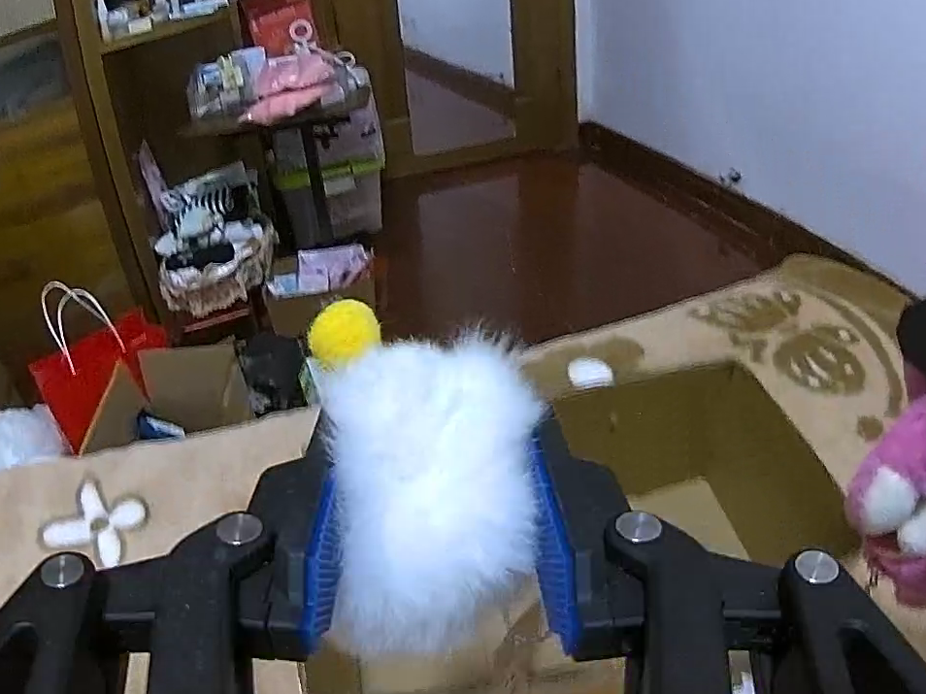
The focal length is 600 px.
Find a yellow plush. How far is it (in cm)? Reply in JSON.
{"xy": [346, 330], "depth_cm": 12.2}
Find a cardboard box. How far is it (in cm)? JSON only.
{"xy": [194, 387], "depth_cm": 82.6}
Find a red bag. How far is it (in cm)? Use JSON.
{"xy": [70, 379], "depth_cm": 75.8}
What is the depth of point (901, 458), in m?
0.107
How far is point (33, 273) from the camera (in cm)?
118.7
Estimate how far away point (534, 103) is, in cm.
211.0
